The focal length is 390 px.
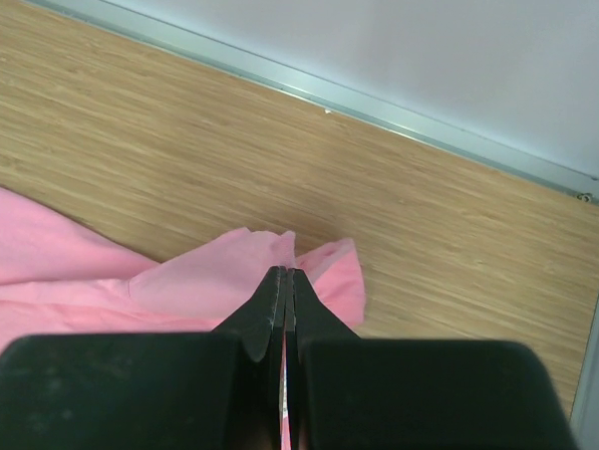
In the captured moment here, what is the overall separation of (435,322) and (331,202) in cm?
16.0

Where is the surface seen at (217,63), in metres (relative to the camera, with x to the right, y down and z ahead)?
(-0.088, -0.173, 0.420)

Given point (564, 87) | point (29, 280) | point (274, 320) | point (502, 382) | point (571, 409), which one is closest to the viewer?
point (502, 382)

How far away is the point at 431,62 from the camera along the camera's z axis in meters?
0.358

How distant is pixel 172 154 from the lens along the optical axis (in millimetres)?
395

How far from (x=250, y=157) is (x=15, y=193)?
23.2 centimetres

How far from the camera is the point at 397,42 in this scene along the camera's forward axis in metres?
0.347

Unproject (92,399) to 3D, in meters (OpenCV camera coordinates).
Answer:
(-0.016, 0.014, 0.031)

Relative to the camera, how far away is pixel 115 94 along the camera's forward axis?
15.66 inches

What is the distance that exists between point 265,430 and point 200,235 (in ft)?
1.104

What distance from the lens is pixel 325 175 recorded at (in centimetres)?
40.5

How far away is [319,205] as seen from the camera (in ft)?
1.314

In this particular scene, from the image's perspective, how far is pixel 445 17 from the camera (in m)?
0.301

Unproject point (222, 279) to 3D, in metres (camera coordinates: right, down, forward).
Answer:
(-0.067, 0.047, 0.339)

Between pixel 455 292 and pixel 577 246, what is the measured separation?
14.5cm

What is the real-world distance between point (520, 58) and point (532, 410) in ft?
1.186

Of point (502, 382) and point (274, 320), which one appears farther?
point (274, 320)

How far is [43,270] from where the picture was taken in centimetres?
37.0

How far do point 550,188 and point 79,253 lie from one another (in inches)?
19.27

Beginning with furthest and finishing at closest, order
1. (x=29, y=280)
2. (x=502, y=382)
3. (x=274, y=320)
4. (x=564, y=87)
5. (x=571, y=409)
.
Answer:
(x=571, y=409) → (x=29, y=280) → (x=564, y=87) → (x=274, y=320) → (x=502, y=382)

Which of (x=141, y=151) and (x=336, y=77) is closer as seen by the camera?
(x=141, y=151)

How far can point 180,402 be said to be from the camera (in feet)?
0.100

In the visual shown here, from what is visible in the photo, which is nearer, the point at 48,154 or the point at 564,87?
the point at 564,87
